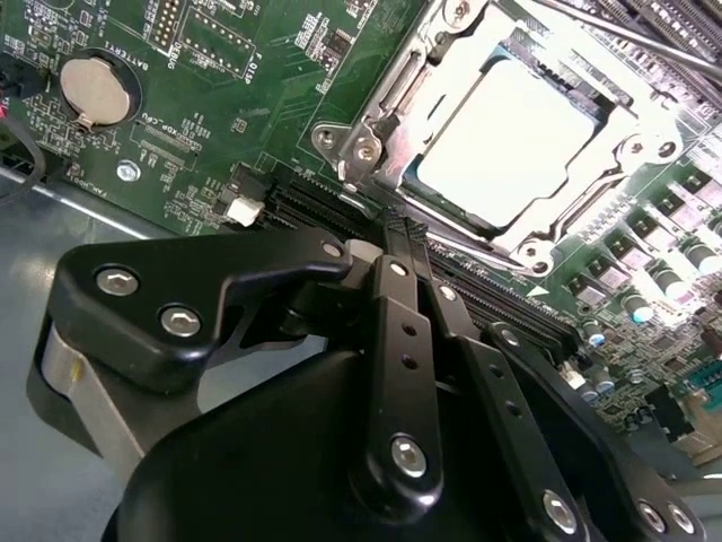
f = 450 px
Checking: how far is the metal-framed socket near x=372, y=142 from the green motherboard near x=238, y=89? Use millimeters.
about 44 mm
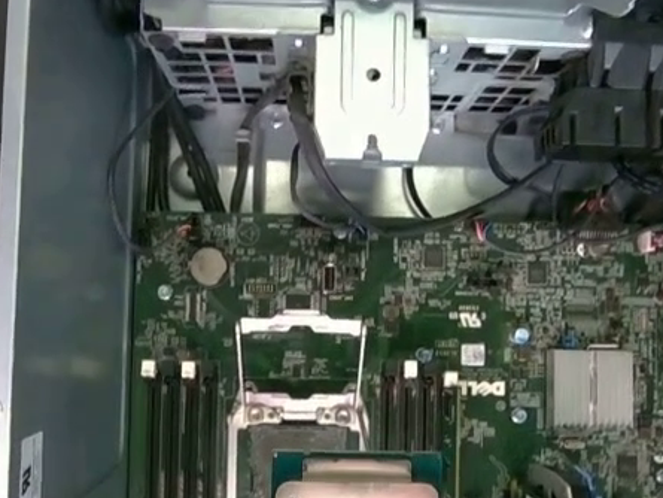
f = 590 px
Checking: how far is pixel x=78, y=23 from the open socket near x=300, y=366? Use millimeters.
about 191 mm
